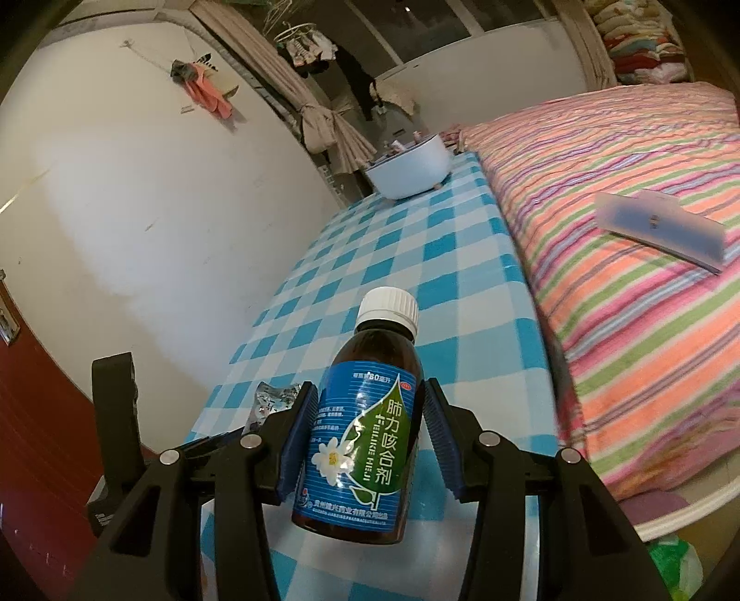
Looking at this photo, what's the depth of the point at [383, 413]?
Approximately 9.6 centimeters.
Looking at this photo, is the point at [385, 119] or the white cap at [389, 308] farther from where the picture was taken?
Looks like the point at [385, 119].
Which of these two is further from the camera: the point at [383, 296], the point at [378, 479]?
The more distant is the point at [383, 296].
